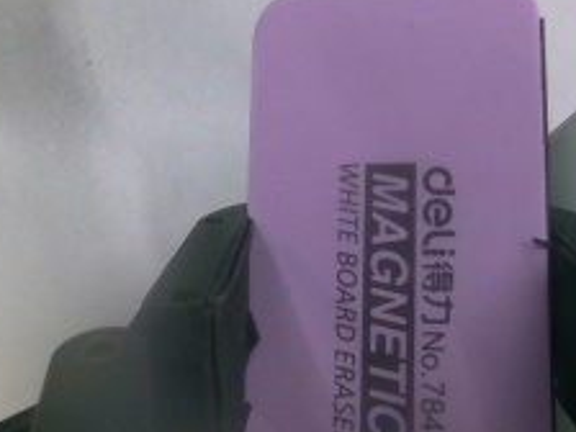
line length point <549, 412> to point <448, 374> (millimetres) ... 14
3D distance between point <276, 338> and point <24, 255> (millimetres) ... 97
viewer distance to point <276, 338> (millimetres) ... 82
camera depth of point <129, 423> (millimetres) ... 54
